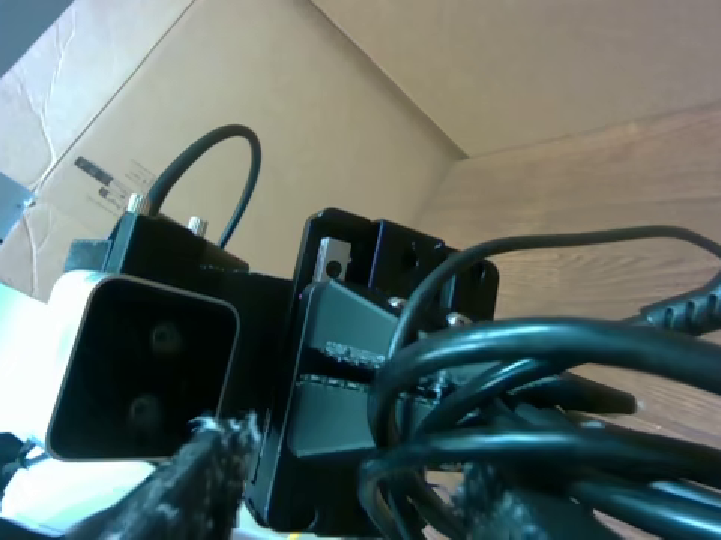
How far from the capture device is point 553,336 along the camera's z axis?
0.069m

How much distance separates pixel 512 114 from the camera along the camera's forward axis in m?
0.955

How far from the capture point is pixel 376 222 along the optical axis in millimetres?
172

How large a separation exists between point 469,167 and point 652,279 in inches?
24.19

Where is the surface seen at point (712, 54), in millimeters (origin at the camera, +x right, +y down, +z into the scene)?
(455, -278, 621)

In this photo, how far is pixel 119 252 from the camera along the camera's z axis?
11.9cm

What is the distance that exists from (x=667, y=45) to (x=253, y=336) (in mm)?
739

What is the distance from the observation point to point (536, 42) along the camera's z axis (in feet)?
2.521

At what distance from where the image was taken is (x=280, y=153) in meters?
1.062

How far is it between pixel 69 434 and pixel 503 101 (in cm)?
96.6

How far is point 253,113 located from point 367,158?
27.7cm

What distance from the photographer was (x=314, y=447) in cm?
12.9

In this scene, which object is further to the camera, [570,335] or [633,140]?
[633,140]

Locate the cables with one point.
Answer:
[591, 353]

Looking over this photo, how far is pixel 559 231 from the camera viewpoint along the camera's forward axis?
0.777 meters

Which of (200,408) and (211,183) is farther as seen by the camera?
(211,183)

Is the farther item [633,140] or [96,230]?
[96,230]

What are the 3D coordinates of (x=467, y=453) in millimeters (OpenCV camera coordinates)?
(18, 30, 81)
